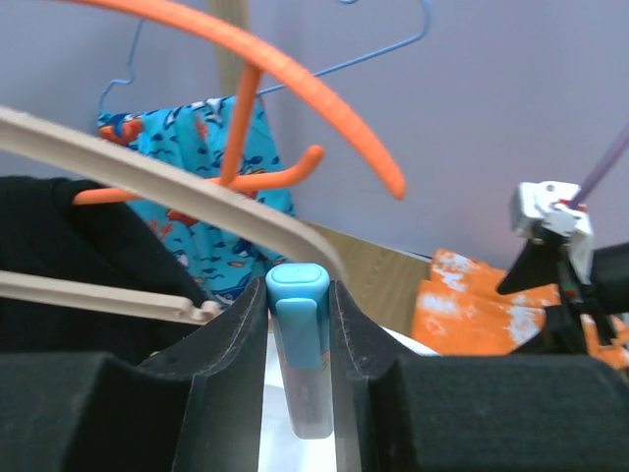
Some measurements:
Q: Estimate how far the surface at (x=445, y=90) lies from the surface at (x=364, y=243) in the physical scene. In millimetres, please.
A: 314
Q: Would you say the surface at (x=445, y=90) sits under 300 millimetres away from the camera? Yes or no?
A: No
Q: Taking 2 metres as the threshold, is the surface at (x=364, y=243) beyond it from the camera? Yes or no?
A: No
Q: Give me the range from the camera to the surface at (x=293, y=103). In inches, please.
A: 28.3
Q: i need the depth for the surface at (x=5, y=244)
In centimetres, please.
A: 19.6
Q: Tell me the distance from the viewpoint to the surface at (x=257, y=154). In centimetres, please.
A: 42.8
